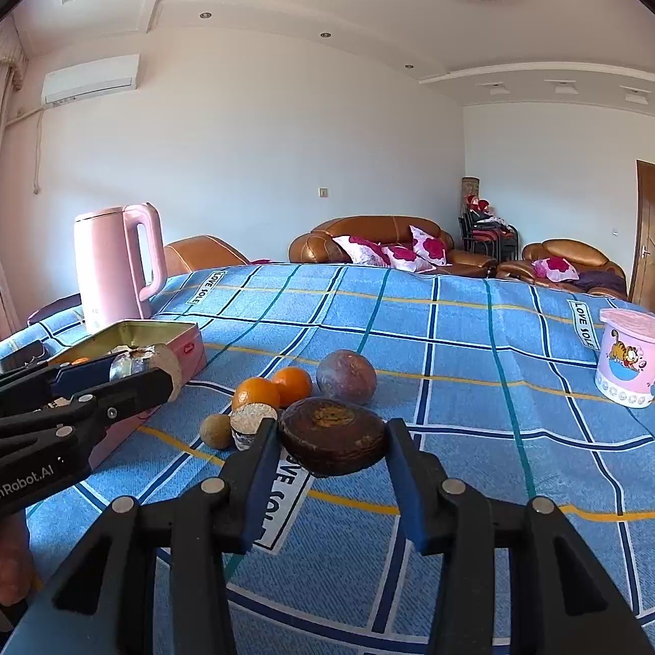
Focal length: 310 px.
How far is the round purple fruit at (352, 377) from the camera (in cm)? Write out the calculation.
Real size ~ 4.8 cm
Opposite edges: (317, 368), (376, 383)
Apparent size = sqrt((376 - 317)**2 + (383 - 368)**2) = 61 px
Depth = focal length * real size / apparent size = 310 * 4.8 / 61 = 24.4 cm
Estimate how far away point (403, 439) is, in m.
0.10
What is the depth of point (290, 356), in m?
0.34
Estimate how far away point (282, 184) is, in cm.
244.8
